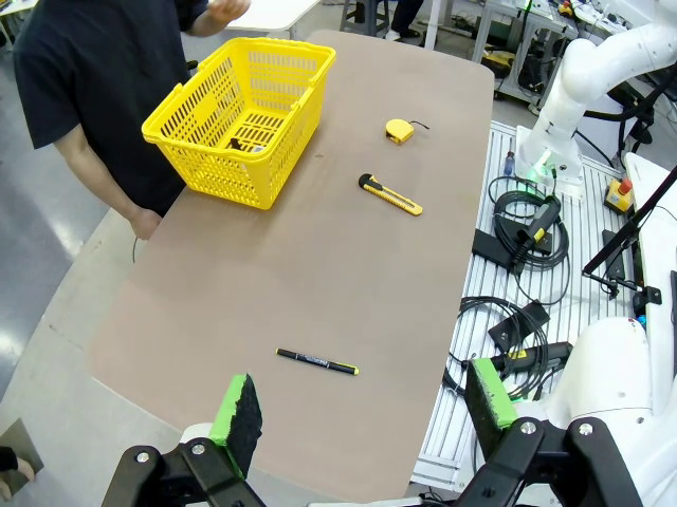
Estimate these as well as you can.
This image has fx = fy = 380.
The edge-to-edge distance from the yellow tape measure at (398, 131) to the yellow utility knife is 0.121 metres.
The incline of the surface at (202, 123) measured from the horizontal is 85°.
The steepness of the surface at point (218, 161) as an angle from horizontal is 77°.
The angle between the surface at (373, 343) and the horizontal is 0°.
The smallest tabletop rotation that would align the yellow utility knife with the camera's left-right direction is 38°.
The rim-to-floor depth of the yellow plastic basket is 0.185 metres.
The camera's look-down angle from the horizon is 60°.
